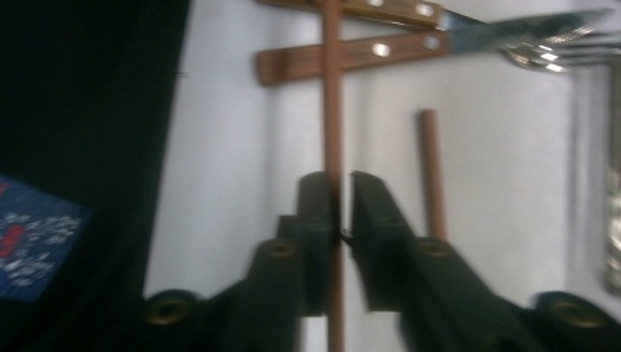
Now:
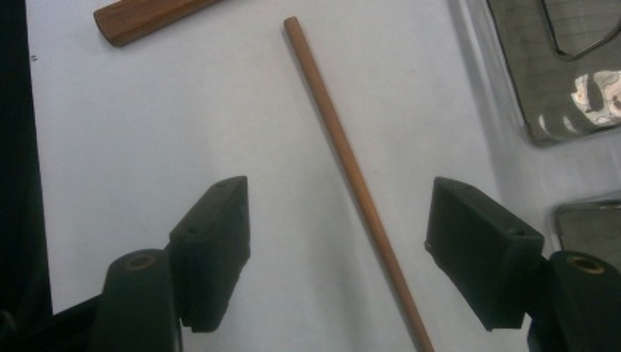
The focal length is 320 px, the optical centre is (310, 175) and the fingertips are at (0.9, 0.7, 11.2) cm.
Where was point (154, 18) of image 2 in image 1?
[309, 74]
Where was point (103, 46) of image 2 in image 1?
[252, 81]
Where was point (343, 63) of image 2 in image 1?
[461, 163]
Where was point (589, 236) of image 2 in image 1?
out of view
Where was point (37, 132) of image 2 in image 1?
[170, 149]
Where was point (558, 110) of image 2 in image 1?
out of view
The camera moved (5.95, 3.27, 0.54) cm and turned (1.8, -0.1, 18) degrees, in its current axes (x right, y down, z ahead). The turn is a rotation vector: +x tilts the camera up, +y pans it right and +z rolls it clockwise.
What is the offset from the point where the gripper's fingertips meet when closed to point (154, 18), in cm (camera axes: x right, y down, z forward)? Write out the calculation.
Same point in image 1: (309, 74)
Lens distortion: small
Without the rotation = (309, 74) rotated by (-1.8, 0.1, -18) degrees = (280, 90)
Shift in x = 280 - 154 = 126 px
Pixels from centre = 280 - 310 = -30 px
Depth = (focal length * move right - pixels from centre * move ahead) / shift = (320 * 5.95 - (-30) * 0.54) / 126 = (1904 - (-16.2)) / 126 = 1920.2 / 126 = 15.2 cm
Right of the camera ≈ -7.5 cm
Down from the camera ≈ -7.6 cm
Offset = (right, down, depth) - fingertips = (-7.5, -7.6, 15.2) - (0.9, 0.7, 11.2) = (-8.4, -8.3, 4.0) cm
Between the fingers? no
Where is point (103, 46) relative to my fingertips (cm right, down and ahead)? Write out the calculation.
Same point in image 1: (252, 81)
Lens distortion: small
Without the rotation = (252, 81) rotated by (-1.8, 0.1, -18) degrees = (229, 114)
Shift in x = 229 - 103 = 126 px
Pixels from centre = 229 - 310 = -81 px
Depth = (focal length * move right - pixels from centre * move ahead) / shift = (320 * 5.95 - (-81) * 0.54) / 126 = (1904 - (-43.74)) / 126 = 1947.74 / 126 = 15.5 cm
Right of the camera ≈ -10.2 cm
Down from the camera ≈ -6.3 cm
Offset = (right, down, depth) - fingertips = (-10.2, -6.3, 15.5) - (0.9, 0.7, 11.2) = (-11.1, -7.0, 4.3) cm
Between the fingers? no
